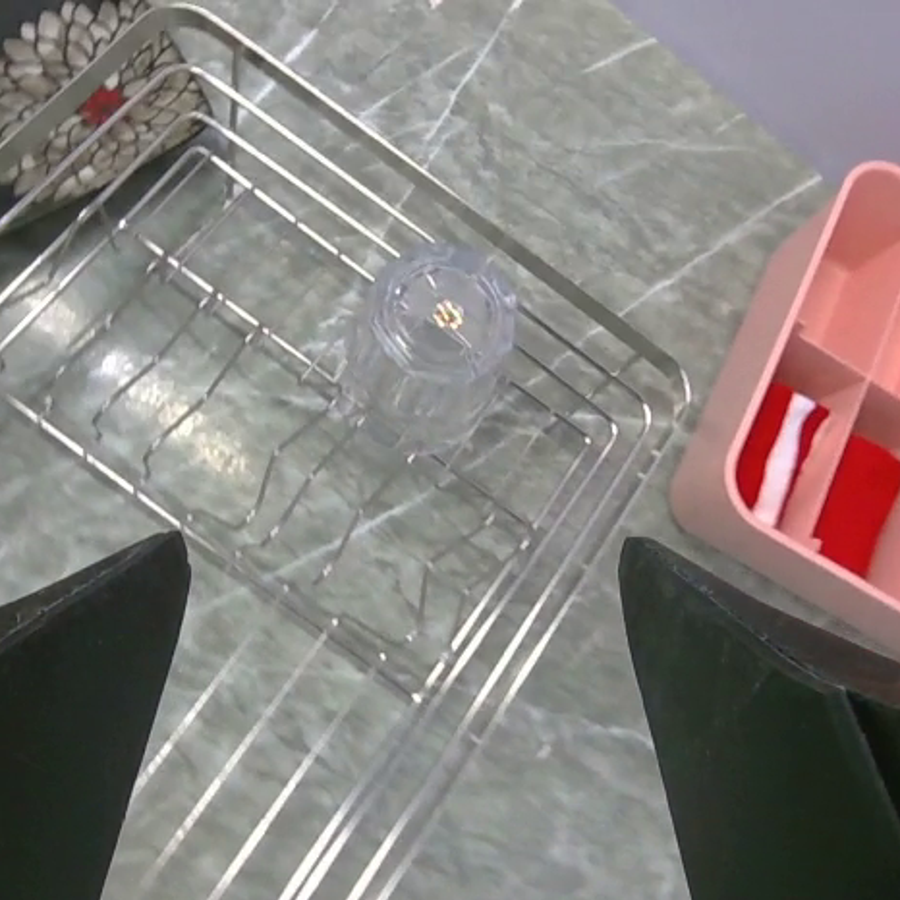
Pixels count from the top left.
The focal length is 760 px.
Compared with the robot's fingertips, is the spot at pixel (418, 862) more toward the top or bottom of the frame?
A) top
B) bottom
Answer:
B
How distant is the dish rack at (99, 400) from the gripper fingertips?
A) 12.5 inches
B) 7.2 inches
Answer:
A
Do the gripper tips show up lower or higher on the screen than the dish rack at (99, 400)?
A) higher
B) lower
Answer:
B
